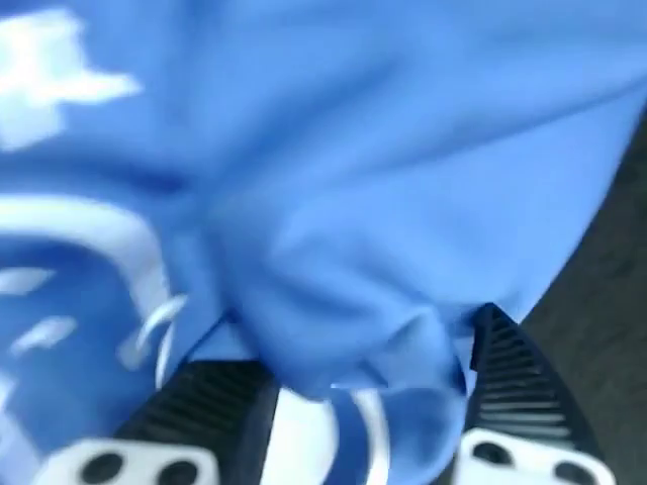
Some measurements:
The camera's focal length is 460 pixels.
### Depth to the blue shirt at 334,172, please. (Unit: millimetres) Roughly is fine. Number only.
106

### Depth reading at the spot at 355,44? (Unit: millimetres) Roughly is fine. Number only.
102

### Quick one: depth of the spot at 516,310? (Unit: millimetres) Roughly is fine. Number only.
118

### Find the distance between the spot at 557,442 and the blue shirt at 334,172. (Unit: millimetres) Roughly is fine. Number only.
68

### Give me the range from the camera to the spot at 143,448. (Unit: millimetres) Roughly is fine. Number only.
76

